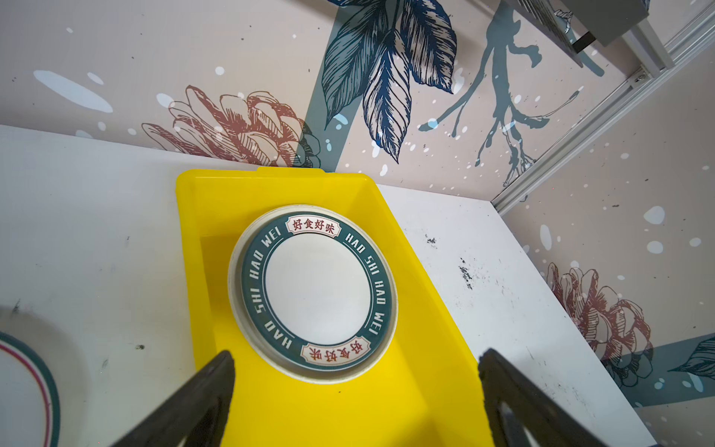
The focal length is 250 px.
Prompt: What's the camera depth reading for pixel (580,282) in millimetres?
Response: 616 millimeters

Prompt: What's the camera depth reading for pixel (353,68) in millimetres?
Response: 385 millimeters

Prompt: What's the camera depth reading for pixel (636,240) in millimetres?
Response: 534 millimeters

